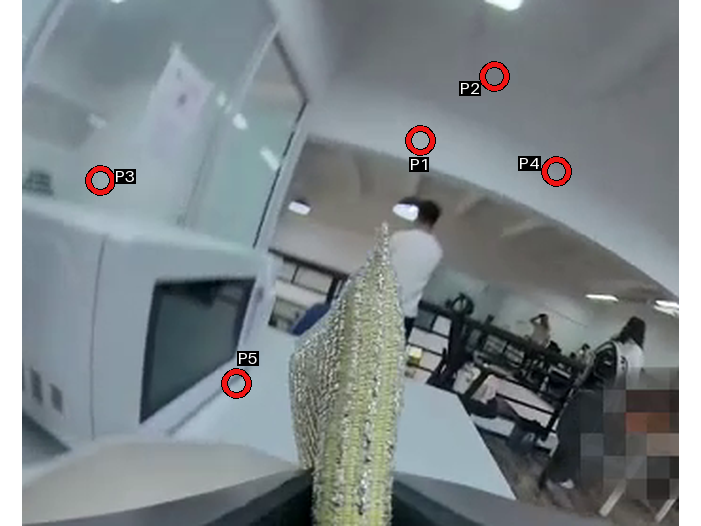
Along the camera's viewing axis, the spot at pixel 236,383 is 19.6 inches out.
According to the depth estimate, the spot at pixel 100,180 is 36.0 inches from the camera.
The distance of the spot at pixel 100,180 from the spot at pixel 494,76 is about 116.1 inches.
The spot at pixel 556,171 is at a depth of 89.2 inches.
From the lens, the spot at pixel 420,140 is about 95.7 inches away.
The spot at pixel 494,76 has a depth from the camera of 91.0 inches.
